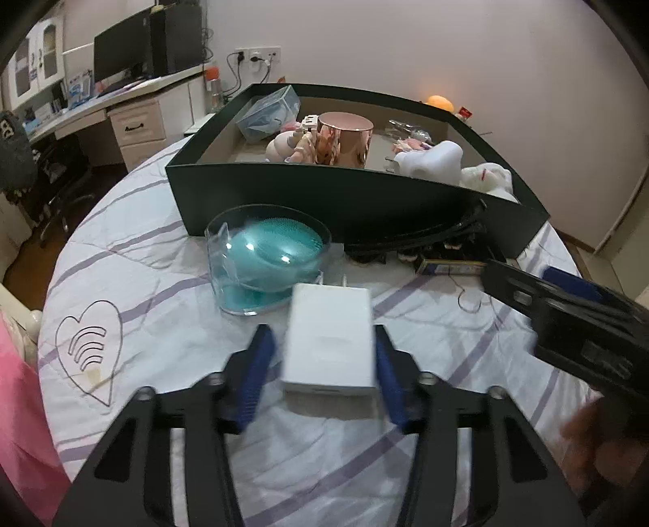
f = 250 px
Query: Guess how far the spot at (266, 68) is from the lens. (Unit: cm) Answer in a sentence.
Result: I'd estimate 97.5 cm.
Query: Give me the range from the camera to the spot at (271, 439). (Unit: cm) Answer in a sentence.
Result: I'd say 8.8 cm.
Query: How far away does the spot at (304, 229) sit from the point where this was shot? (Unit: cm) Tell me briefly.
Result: 13.4 cm.
